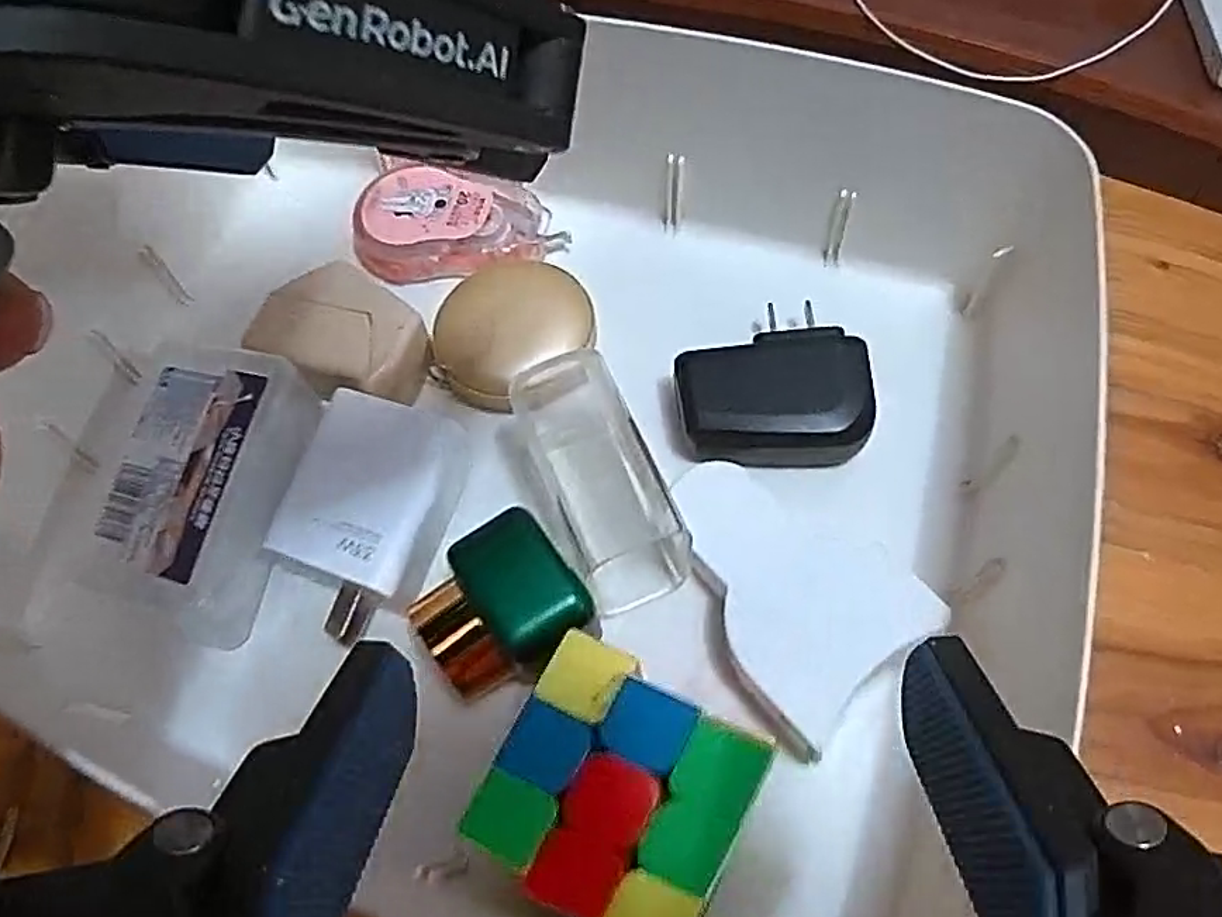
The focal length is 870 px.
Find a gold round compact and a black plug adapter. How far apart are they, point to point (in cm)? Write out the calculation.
Gold round compact: at (517, 313), depth ≈ 27.1 cm
Black plug adapter: at (777, 397), depth ≈ 25.0 cm
Offset across the image ≈ 8.4 cm
Depth offset = 27.1 - 25.0 = 2.1 cm
Straight-line distance = √(offset across the image² + depth offset²) = √(8.4² + 2.1²) = 8.7 cm
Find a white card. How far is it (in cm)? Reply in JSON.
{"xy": [827, 616], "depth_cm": 22.1}
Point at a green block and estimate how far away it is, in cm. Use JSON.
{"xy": [524, 581], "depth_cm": 21.1}
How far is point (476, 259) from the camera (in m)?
0.29
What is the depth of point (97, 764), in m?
0.14
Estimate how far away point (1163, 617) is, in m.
0.24
